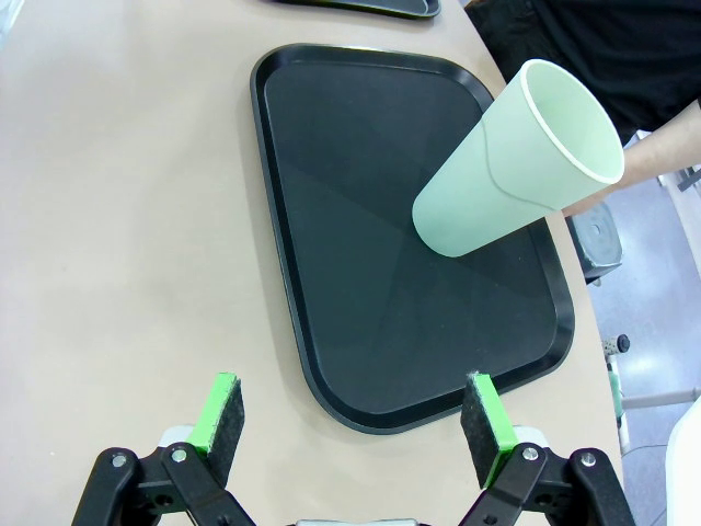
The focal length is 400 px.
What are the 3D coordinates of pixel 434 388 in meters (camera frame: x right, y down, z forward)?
(0.062, 0.088, 0.287)

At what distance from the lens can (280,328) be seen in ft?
0.884

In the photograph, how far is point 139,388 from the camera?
0.742 ft

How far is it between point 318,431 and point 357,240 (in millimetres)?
144

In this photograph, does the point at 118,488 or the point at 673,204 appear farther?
the point at 673,204

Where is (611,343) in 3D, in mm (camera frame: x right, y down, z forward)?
(1055, 289, 1347)

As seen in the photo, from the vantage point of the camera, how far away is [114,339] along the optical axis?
229 millimetres

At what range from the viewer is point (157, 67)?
0.297 metres

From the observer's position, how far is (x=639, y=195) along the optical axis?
6.566 feet

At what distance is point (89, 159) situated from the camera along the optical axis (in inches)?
10.07

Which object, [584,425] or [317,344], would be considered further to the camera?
[584,425]

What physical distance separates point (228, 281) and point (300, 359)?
0.245 ft

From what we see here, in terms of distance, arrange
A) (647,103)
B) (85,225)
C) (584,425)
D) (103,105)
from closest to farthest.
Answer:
(85,225)
(103,105)
(584,425)
(647,103)

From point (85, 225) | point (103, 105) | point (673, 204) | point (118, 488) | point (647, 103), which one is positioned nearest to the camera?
point (118, 488)

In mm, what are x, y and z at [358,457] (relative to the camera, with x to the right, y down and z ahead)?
(5, 130, 258)

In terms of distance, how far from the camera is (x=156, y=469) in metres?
0.082

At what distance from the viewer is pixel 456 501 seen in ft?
0.877

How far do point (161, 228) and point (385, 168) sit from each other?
19.0 cm

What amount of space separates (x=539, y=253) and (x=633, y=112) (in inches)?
9.92

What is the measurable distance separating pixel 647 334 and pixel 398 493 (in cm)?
204.9

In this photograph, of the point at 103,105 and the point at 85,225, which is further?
the point at 103,105

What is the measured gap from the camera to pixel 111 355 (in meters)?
0.226

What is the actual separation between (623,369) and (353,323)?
180.5 centimetres
